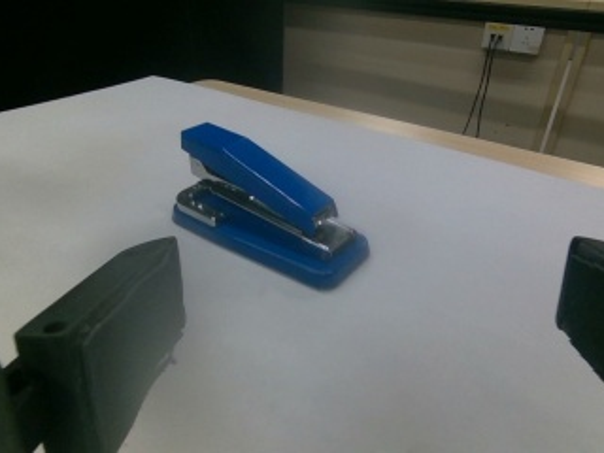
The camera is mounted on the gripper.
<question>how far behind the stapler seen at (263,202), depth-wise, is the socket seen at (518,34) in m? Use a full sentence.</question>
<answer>The socket seen at (518,34) is farther from the camera than the stapler seen at (263,202) by 0.945 m.</answer>
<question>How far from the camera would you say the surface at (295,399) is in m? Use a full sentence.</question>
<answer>Along the camera's viewing axis, the surface at (295,399) is 0.170 m out.</answer>
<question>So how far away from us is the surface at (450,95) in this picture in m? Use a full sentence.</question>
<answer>The surface at (450,95) appears at a camera distance of 1.370 m.</answer>
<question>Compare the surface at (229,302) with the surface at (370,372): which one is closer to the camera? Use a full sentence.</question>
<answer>Checking the surface at (229,302) against the surface at (370,372), the one with less depth is the surface at (370,372).</answer>
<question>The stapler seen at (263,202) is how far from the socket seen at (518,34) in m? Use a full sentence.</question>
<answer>The Euclidean distance from the socket seen at (518,34) to the stapler seen at (263,202) measures 1.292 m.</answer>
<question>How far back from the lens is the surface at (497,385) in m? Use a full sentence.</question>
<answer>The camera sees the surface at (497,385) at a depth of 0.171 m.</answer>
